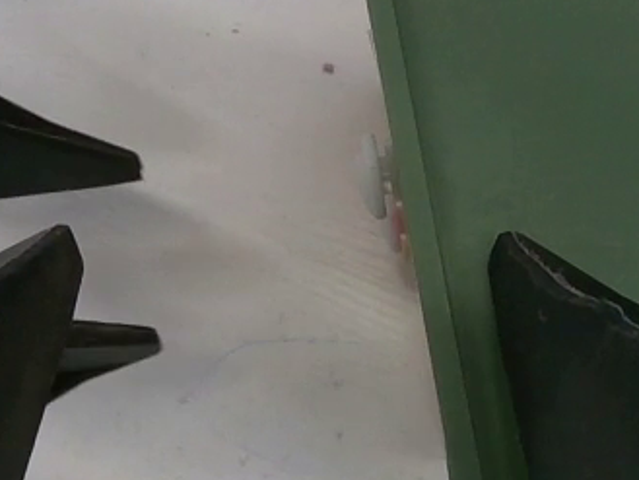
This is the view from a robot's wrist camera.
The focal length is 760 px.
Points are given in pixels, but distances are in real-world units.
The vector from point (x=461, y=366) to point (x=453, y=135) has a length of 0.046 m.
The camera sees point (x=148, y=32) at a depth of 0.406 m.
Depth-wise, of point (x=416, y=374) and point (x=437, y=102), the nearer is point (x=437, y=102).
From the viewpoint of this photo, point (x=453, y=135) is 0.154 m away.
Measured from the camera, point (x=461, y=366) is 0.147 m away.
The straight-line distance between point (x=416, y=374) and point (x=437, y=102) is 0.228 m.
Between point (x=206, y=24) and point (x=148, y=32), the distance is 0.033 m.
